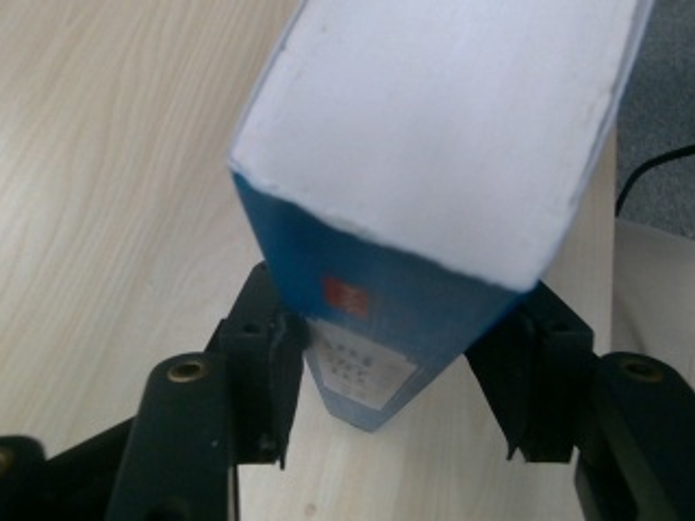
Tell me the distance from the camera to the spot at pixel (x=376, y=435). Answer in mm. ~261 mm
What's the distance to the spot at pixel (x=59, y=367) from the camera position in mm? ~270 mm
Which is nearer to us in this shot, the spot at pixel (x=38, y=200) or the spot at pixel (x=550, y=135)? the spot at pixel (x=550, y=135)
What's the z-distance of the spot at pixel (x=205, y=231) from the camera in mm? ~306 mm
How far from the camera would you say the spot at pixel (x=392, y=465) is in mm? ~255 mm
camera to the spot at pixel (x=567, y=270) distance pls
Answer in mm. ~301 mm
